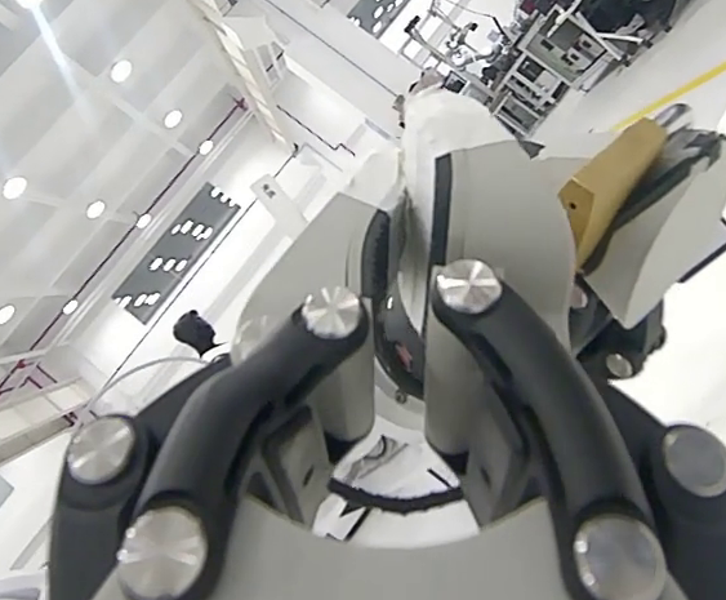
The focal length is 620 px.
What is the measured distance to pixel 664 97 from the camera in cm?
321.7

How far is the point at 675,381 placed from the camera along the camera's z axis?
451 millimetres

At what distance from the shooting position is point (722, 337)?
426mm

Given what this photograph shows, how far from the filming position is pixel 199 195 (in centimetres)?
680.6

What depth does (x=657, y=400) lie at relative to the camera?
1.495 ft
